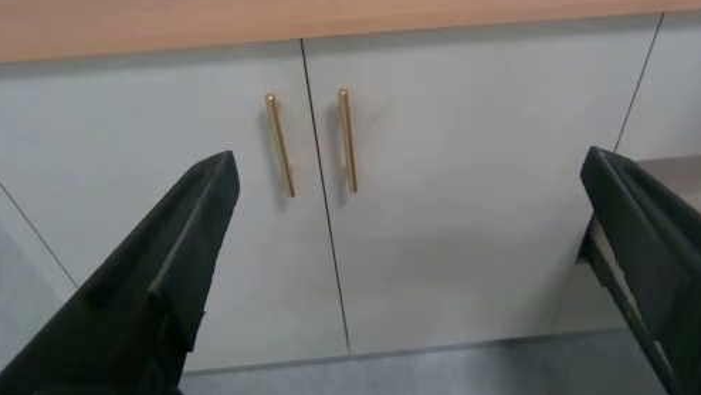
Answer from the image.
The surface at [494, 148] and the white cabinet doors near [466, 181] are 6.4 centimetres apart.
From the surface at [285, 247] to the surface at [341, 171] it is 17.0 centimetres.
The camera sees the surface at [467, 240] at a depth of 73.9 centimetres.
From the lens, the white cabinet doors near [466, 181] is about 65.0 centimetres away.
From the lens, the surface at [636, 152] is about 63.1 centimetres away.
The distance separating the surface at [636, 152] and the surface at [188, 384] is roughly 100.3 centimetres.
